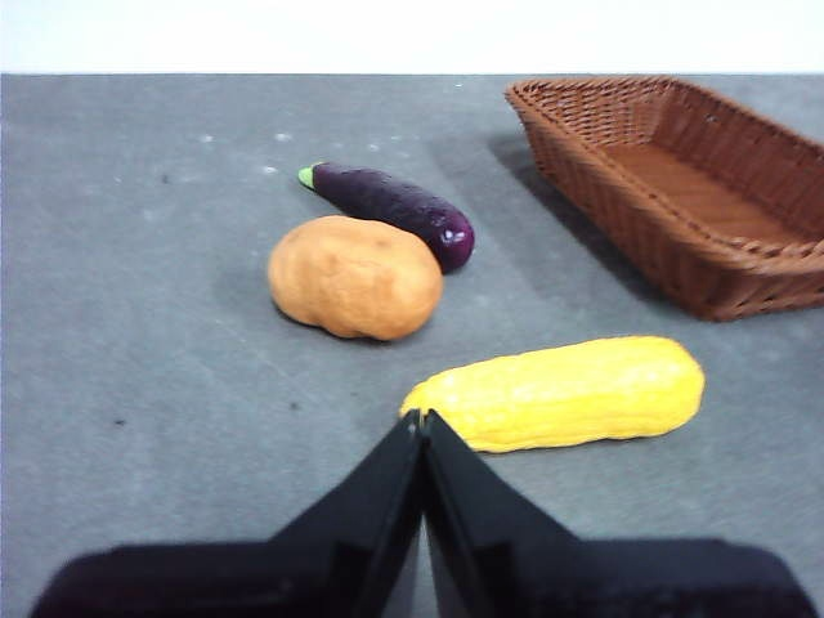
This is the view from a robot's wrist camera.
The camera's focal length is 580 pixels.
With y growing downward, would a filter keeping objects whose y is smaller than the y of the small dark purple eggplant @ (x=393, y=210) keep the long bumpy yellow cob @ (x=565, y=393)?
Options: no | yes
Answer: no
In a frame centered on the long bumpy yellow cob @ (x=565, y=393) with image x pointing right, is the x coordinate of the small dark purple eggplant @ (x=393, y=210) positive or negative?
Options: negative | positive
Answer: negative
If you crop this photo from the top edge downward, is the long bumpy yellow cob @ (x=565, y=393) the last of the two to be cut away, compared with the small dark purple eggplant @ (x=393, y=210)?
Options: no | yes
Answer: yes
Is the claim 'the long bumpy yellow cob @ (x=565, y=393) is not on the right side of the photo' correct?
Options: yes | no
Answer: no
